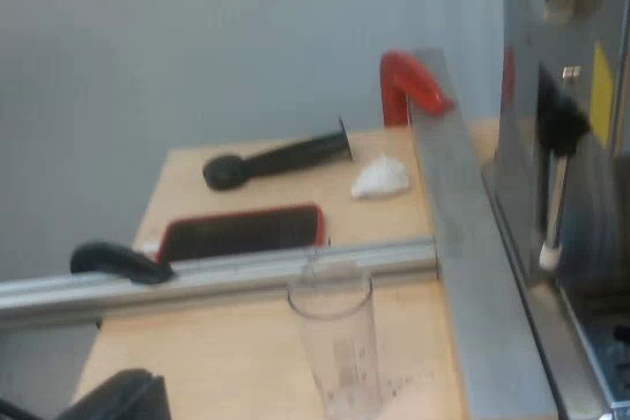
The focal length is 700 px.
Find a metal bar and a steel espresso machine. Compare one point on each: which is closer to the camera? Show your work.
Metal bar: at (86, 297), depth ≈ 57.6 cm
Steel espresso machine: at (620, 93), depth ≈ 29.2 cm
Depths: 29.2 < 57.6
Answer: steel espresso machine
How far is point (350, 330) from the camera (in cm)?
41.4
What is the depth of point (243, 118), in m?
1.078
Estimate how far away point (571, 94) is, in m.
0.353
